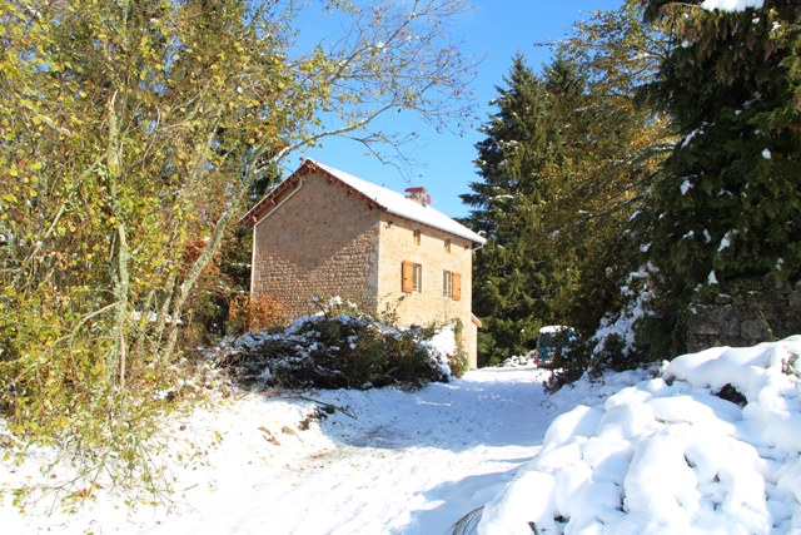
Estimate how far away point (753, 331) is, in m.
6.477
